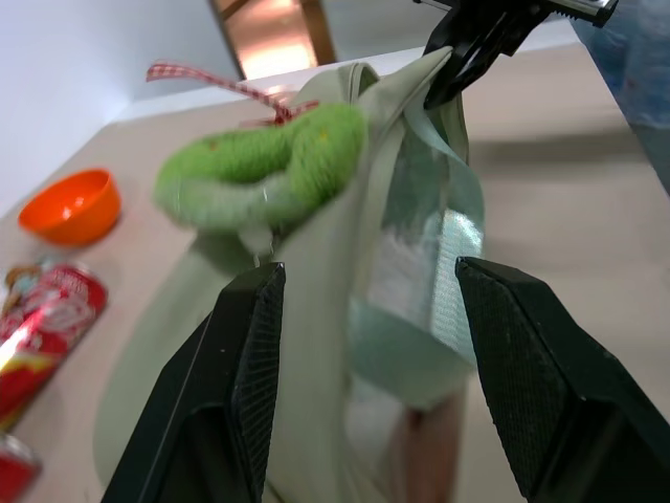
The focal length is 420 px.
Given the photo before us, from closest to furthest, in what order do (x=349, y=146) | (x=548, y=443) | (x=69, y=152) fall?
(x=548, y=443) < (x=349, y=146) < (x=69, y=152)

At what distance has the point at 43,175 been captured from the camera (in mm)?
620

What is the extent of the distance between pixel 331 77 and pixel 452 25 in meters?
0.075

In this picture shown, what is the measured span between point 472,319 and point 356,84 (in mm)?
146

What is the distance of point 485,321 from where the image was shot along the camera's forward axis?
85 mm

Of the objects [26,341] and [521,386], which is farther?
[26,341]

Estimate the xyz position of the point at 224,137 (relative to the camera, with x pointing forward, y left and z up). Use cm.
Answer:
(14.9, 4.0, 4.1)

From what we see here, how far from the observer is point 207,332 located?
0.232ft

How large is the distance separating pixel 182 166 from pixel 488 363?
117mm

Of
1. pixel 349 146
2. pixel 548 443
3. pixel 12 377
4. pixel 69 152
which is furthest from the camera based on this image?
pixel 69 152

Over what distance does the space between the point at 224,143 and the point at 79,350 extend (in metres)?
0.294

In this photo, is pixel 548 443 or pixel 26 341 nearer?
pixel 548 443

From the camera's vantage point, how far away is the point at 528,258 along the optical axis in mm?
291

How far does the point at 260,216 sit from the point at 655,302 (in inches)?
9.84

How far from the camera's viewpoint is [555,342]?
0.064 meters

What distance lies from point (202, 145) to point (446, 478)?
192 millimetres

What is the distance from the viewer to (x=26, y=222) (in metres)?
0.443

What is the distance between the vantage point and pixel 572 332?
6.6 cm

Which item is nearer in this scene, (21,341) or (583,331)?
(583,331)

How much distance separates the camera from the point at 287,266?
0.125 meters

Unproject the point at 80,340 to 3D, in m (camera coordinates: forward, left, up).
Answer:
(0.353, 0.222, -0.078)

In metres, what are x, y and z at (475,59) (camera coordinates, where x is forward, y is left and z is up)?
(0.215, -0.073, 0.101)

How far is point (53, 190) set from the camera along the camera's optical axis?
478 millimetres
